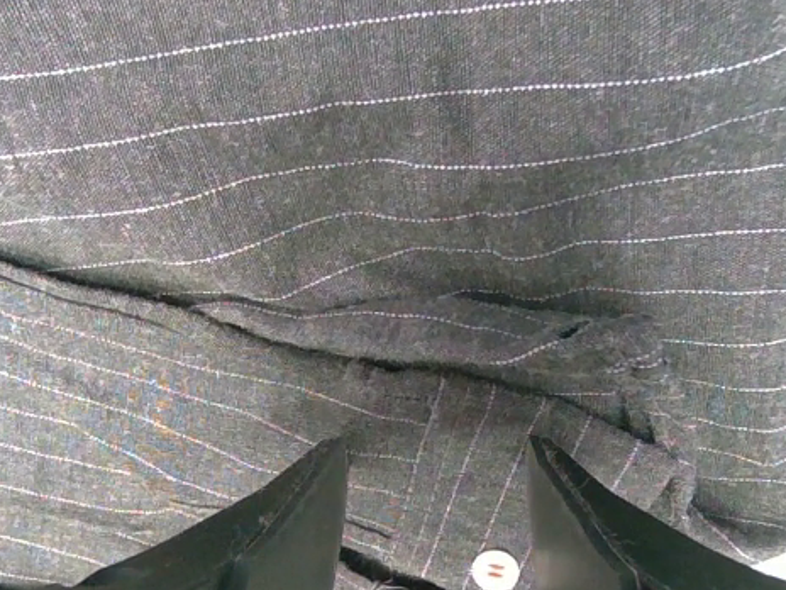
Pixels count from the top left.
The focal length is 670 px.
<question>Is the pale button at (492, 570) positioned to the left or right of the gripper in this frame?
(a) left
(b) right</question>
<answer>(b) right</answer>
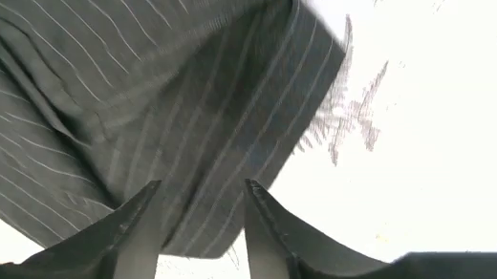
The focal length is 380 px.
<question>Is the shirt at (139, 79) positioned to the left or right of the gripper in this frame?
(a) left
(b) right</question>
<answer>(a) left</answer>
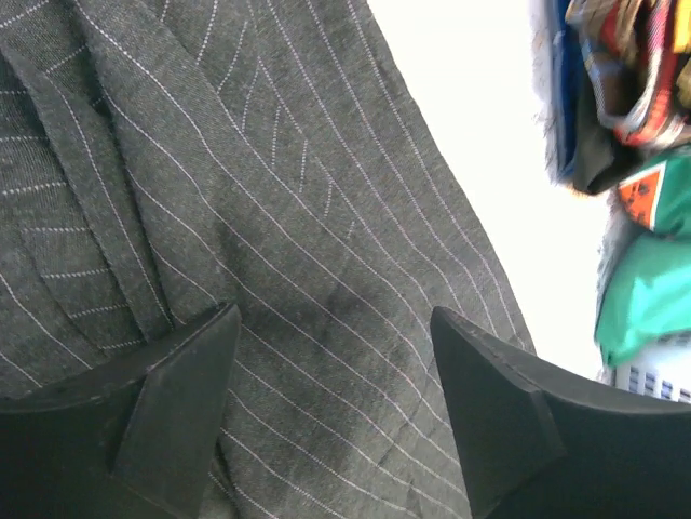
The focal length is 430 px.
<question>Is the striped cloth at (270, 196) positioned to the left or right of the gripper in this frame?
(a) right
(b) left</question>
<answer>(b) left</answer>
